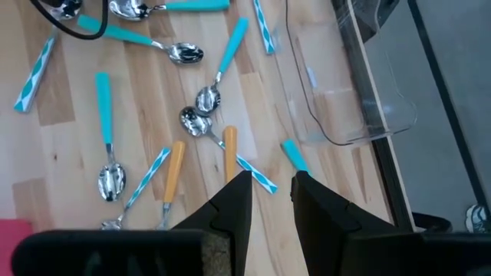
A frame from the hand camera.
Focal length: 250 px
> With y measured upward from the image's bottom edge, which of the orange handle at column 179, row 146 or the teal handle at column 242, row 23 comes first when sorting by y ascending?
the orange handle
> If the photo were flipped upside down, which of the orange handle at column 179, row 146 or the teal handle at column 242, row 23 would end up nearer the bottom edge?
the teal handle
